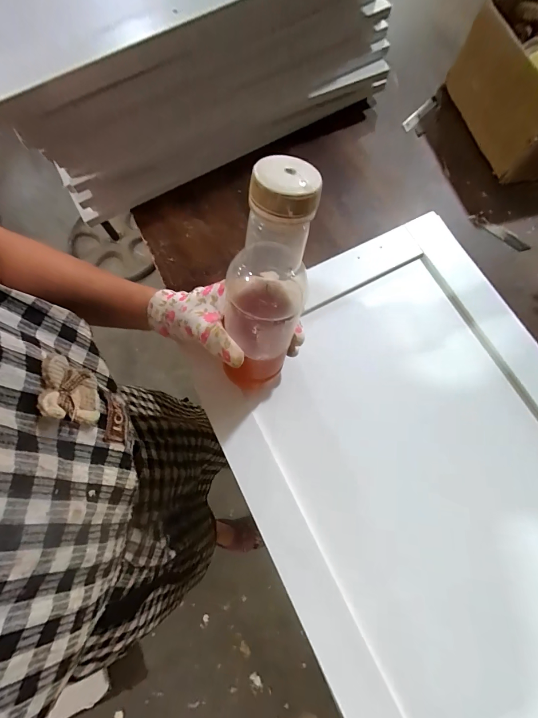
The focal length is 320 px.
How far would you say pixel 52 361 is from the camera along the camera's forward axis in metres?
0.201

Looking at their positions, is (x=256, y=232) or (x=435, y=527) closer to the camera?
(x=256, y=232)

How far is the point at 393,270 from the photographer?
1.233 ft

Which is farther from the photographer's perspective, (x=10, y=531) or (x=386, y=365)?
(x=386, y=365)

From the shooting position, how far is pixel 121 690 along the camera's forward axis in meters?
0.974

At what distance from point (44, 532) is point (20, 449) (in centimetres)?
4.8

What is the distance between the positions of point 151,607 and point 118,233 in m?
1.362

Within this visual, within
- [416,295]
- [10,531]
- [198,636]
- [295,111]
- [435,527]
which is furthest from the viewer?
[198,636]

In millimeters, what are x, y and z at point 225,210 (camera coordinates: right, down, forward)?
(-70, -241, 520)

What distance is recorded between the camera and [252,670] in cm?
98.0

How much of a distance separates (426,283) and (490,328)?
0.087 m

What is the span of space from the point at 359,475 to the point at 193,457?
281 millimetres

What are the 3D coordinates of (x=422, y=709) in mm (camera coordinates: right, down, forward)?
(135, 307, 280)

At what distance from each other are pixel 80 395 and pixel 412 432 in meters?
0.318

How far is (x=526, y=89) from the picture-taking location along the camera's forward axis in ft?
1.670

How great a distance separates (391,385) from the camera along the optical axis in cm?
35.7

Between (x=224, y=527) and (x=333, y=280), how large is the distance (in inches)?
40.02

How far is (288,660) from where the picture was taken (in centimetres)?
96.7

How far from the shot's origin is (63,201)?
1.546 m

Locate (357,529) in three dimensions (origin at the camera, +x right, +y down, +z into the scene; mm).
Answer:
(97, 188, 352)

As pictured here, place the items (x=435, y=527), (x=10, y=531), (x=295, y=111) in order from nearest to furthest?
(x=10, y=531) < (x=435, y=527) < (x=295, y=111)

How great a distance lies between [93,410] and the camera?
0.741 ft
